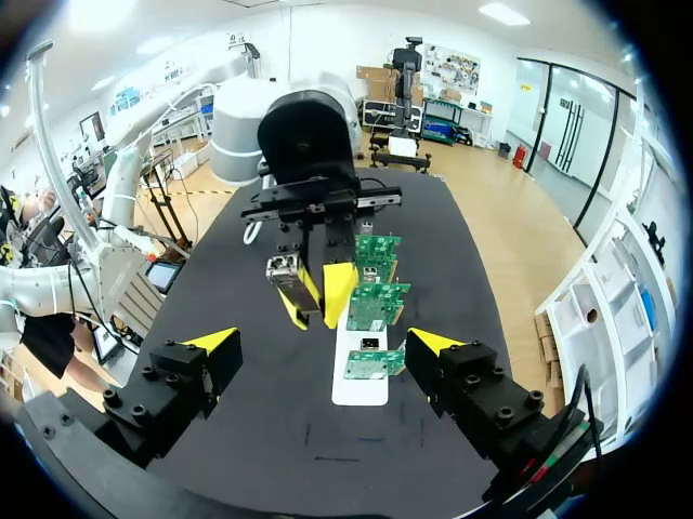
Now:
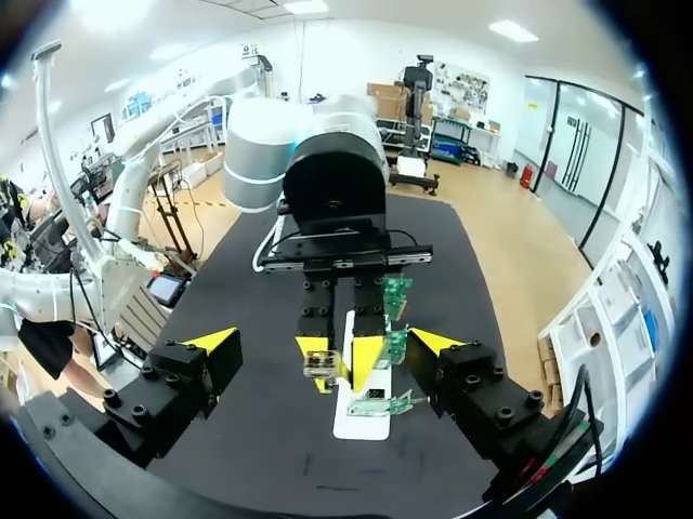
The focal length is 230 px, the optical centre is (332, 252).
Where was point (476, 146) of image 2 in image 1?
[468, 126]
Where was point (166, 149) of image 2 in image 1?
[156, 142]
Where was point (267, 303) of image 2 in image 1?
[262, 274]
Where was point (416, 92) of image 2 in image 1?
[405, 73]
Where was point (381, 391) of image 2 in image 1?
[375, 341]
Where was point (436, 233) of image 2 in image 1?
[428, 208]
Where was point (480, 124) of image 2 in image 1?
[471, 105]
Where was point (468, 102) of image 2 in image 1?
[459, 83]
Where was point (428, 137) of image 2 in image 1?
[419, 118]
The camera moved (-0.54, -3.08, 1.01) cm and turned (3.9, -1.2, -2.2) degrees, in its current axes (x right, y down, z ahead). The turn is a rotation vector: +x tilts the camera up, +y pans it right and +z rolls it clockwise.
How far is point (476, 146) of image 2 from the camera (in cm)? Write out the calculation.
In image 1: (468, 126)
Lens distortion: too large to triangulate
Depth by eye ≈ 338.1 cm
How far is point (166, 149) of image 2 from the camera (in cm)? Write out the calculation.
In image 1: (156, 142)
Lens distortion: too large to triangulate
Depth by eye ≈ 430.5 cm
